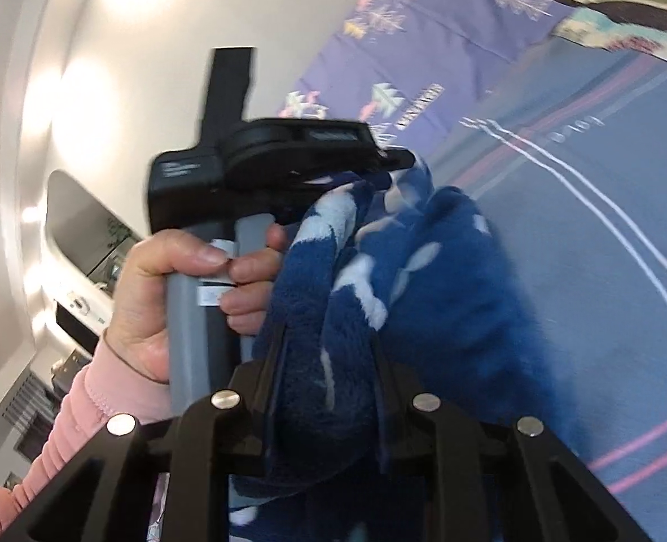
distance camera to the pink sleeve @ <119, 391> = 16.6 cm
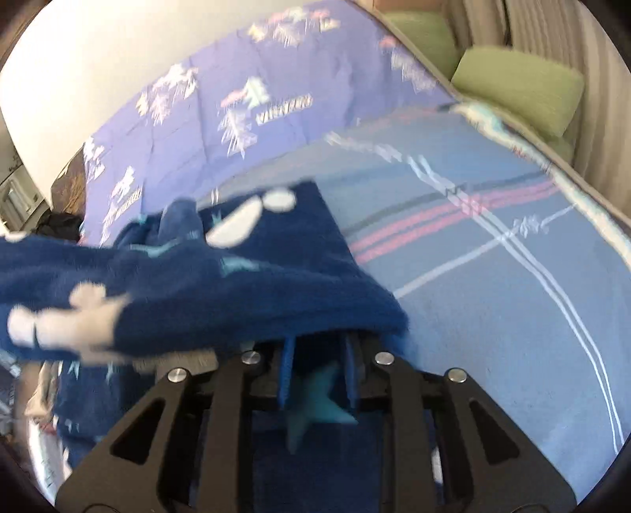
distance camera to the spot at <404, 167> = 24.6 cm
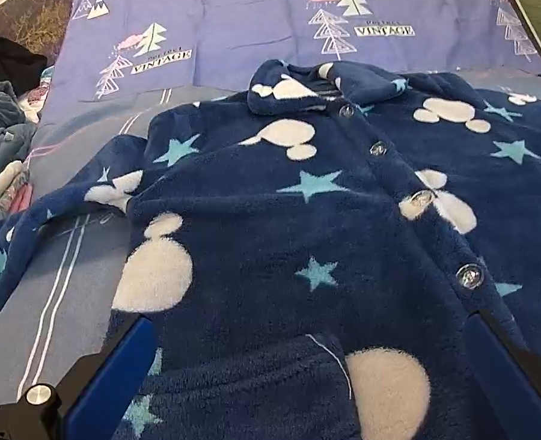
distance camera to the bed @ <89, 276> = 26.7 cm
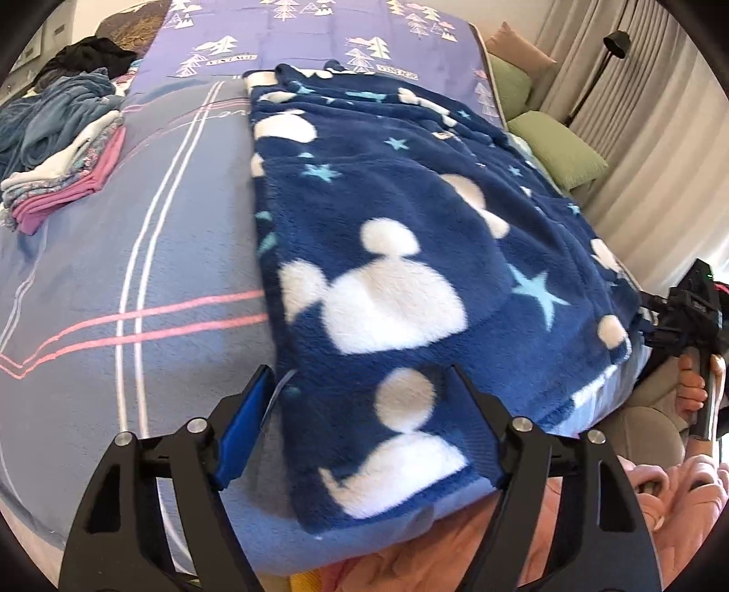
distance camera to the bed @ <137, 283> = 12.2 cm
